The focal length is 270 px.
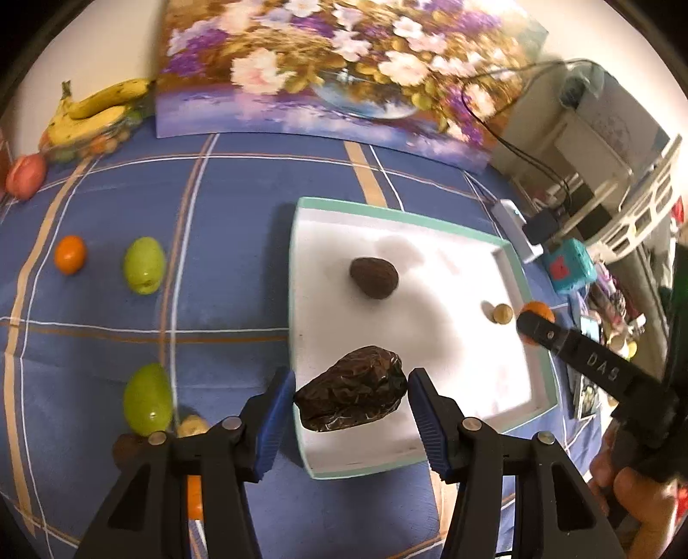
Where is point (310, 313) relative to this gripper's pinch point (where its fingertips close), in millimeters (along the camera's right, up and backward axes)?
(-30, 26, -84)

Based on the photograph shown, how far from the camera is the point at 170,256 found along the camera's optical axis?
0.20m

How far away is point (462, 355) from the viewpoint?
243 millimetres

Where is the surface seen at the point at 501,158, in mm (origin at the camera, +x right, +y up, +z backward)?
(384, 360, -508)

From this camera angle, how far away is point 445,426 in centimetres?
7.2

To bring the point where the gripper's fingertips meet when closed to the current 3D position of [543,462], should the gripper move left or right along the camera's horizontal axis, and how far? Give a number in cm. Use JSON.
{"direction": "right", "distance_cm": 5.6}

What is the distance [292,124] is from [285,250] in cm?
22.3

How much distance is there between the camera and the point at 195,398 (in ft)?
0.53

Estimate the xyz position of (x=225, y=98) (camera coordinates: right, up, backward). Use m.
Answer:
(-0.166, 0.277, -0.250)

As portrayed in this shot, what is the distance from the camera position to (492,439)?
6.3cm

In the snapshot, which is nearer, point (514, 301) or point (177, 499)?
point (177, 499)

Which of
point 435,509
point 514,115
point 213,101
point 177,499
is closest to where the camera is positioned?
point 177,499

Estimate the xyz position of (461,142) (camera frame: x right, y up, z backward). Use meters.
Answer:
(0.206, 0.289, -0.382)

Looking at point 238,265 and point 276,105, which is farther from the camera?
point 276,105

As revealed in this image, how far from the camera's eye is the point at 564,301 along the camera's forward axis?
0.37 meters

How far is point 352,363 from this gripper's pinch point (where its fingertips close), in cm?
2.4

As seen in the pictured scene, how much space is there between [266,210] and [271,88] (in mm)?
197

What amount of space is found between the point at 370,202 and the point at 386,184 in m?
0.06

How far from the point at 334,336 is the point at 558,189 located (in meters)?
0.93

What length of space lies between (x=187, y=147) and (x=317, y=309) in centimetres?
28.7

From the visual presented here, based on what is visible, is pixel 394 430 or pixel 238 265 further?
pixel 238 265

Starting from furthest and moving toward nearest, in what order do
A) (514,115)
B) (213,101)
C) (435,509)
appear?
(514,115), (213,101), (435,509)

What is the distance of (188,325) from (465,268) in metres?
0.30

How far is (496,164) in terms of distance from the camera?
20.69 inches

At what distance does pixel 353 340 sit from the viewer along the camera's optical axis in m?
0.22

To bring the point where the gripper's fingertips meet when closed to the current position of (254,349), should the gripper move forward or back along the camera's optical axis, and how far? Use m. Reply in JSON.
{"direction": "forward", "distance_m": 0.061}

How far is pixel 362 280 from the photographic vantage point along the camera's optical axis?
22.2cm
